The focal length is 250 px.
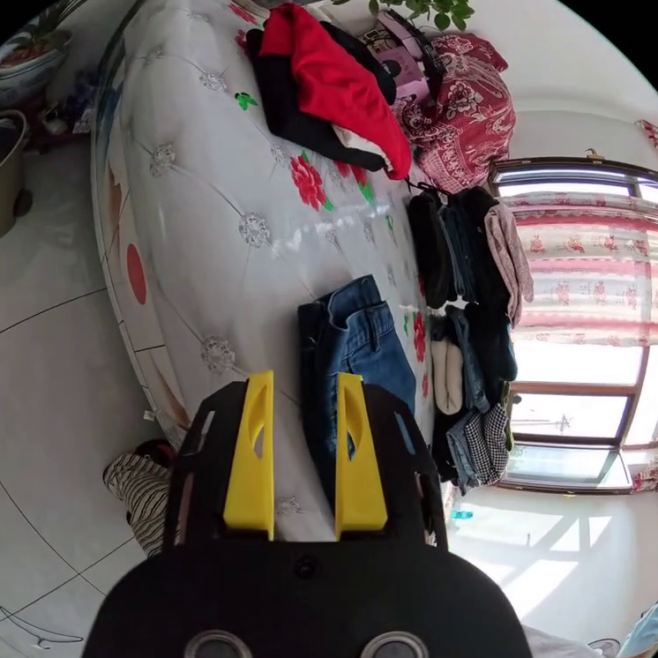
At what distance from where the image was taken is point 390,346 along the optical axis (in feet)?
1.045

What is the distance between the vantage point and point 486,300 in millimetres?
630

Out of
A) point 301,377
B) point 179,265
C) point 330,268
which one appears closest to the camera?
point 179,265

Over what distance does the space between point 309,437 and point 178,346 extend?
14.2cm

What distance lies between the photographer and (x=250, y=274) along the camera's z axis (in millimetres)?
189

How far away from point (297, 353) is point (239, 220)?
123 mm

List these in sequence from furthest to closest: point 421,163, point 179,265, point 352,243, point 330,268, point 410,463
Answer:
point 421,163, point 352,243, point 330,268, point 179,265, point 410,463

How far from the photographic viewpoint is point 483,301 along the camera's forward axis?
64.8 centimetres

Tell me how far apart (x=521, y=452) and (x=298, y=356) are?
8.506 ft

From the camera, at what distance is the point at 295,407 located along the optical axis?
210 mm

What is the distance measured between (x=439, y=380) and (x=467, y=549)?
189.4 centimetres

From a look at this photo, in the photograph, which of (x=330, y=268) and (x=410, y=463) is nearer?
(x=410, y=463)

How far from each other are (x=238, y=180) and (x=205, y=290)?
0.323 feet

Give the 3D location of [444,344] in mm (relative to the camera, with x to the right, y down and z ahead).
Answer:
(349, 37, 703)

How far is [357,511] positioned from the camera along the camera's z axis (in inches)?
2.21

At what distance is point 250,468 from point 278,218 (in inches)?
8.28

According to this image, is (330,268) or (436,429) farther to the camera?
(436,429)

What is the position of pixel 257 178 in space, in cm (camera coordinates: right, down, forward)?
(-6.0, -13.7, 19.8)

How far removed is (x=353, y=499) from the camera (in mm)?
59

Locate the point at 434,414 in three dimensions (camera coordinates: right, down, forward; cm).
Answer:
(36.3, 27.5, 76.5)

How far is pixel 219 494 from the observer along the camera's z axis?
0.056 metres

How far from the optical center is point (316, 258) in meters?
0.262
